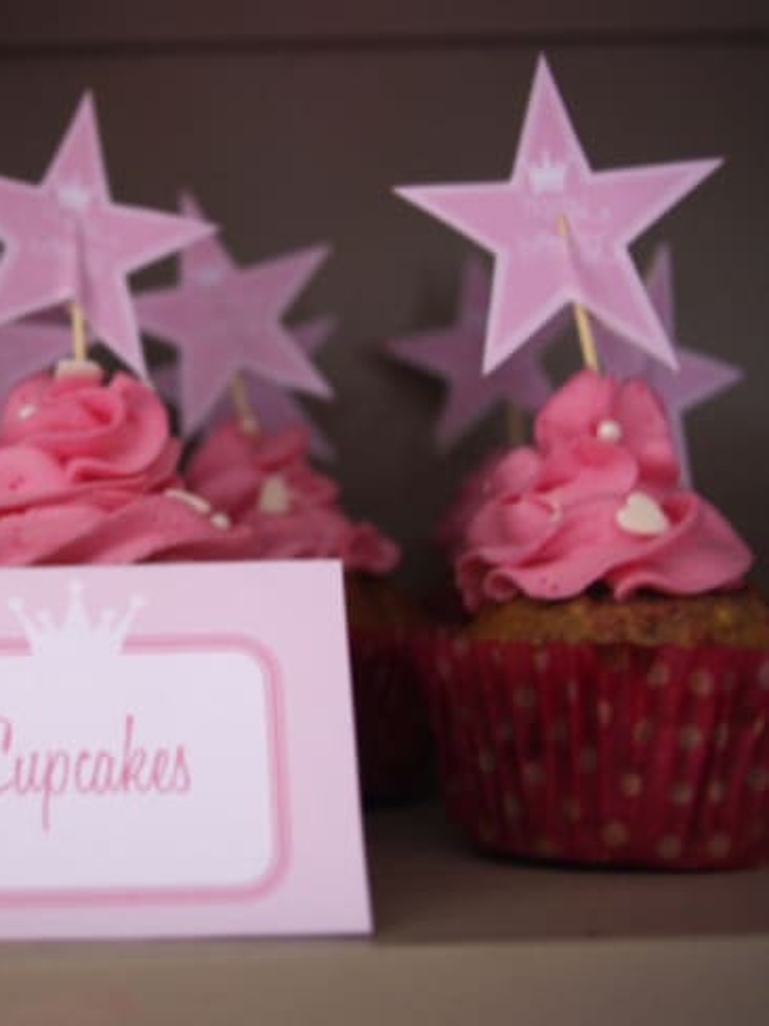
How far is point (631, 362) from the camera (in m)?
0.522
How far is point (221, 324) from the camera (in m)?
0.537
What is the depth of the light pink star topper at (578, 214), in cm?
44.7
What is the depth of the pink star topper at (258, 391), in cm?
55.5
